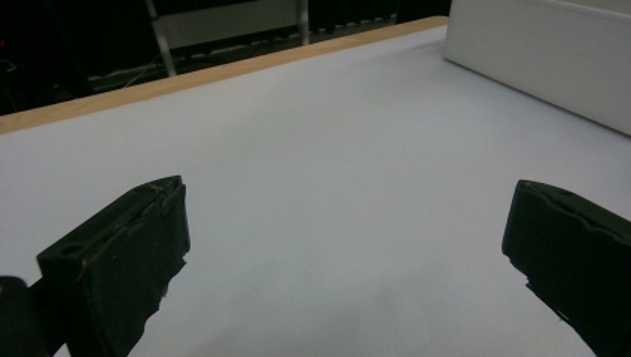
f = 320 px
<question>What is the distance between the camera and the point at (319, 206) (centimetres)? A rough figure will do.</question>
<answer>24 cm</answer>
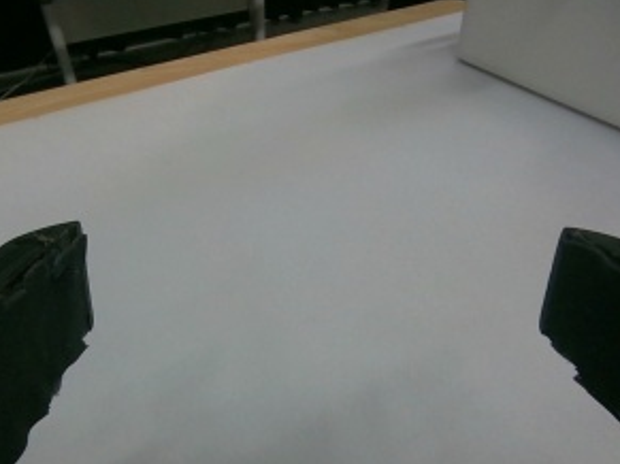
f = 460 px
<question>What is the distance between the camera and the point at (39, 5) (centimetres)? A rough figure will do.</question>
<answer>138 cm</answer>
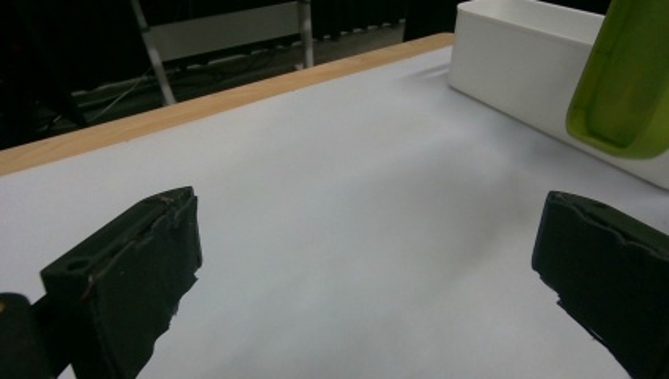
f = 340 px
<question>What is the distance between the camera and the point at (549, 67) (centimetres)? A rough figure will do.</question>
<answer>32 cm</answer>
